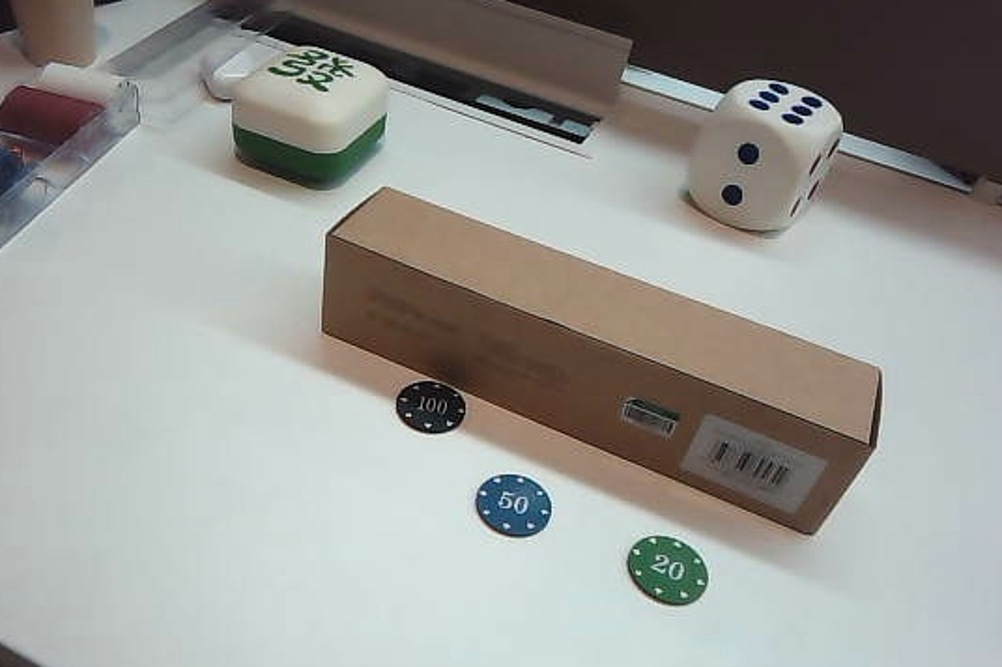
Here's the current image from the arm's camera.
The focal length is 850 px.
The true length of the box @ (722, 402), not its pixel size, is 0.290 m.
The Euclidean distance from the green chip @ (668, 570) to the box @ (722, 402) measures 0.086 m.
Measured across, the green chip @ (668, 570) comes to 0.038 m.
